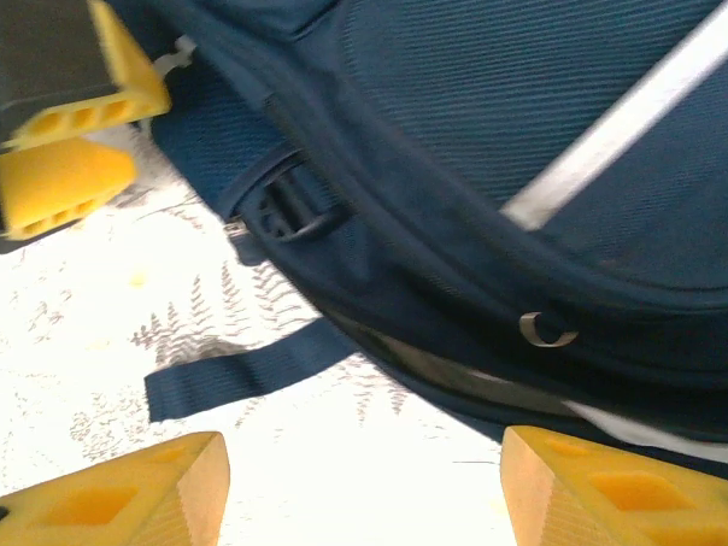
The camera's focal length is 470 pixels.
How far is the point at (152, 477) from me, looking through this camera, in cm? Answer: 7cm
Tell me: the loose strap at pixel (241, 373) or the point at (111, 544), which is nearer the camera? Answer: the point at (111, 544)
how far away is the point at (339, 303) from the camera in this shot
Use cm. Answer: 18cm
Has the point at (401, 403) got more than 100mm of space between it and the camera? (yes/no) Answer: yes
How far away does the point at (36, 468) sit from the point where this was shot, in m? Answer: 0.25m
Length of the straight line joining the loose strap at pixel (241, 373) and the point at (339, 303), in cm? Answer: 9cm
